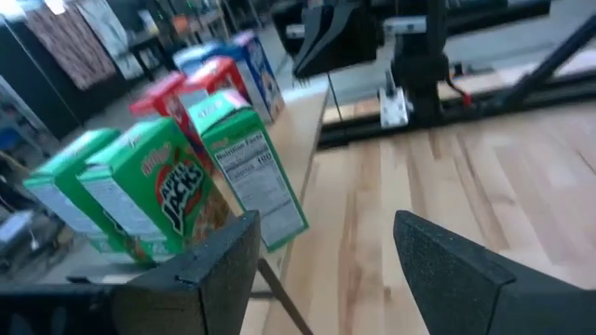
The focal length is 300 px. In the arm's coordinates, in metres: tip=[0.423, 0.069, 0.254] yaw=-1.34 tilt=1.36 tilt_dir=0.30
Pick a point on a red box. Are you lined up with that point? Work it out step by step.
Red box: at (218, 75)
Where the gripper would land, going straight down: below the picture
Offset right in the picture ~ -0.096 m
Offset up in the picture ~ 0.238 m
Picture right, in the arm's axes = (cos(yaw), sin(yaw)) = (cos(-1.34), sin(-1.34)) = (0.229, -0.973)
Picture up, in the arm's axes = (-sin(yaw), cos(yaw)) = (0.973, 0.229)
Move = offset right * picture right + offset up * picture up = -0.096 * (0.229, -0.973) + 0.238 * (0.973, 0.229) = (0.210, 0.148) m
New position = tip + move = (0.423, 0.069) + (0.210, 0.148) = (0.633, 0.217) m
Distance to move = sqrt(0.210**2 + 0.148**2) = 0.257 m
Lined up (within 0.02 m)? 0.257 >= 0.02, so no
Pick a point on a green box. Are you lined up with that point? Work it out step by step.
Green box: at (224, 119)
Where the gripper would land, going straight down: below the picture
Offset right in the picture ~ -0.057 m
Offset up in the picture ~ 0.102 m
Picture right, in the arm's axes = (cos(yaw), sin(yaw)) = (cos(-1.34), sin(-1.34)) = (0.229, -0.973)
Picture up, in the arm's axes = (-sin(yaw), cos(yaw)) = (0.973, 0.229)
Move = offset right * picture right + offset up * picture up = -0.057 * (0.229, -0.973) + 0.102 * (0.973, 0.229) = (0.086, 0.079) m
New position = tip + move = (0.423, 0.069) + (0.086, 0.079) = (0.509, 0.148) m
Distance to move = sqrt(0.086**2 + 0.079**2) = 0.117 m
Lined up (within 0.02 m)? 0.117 >= 0.02, so no
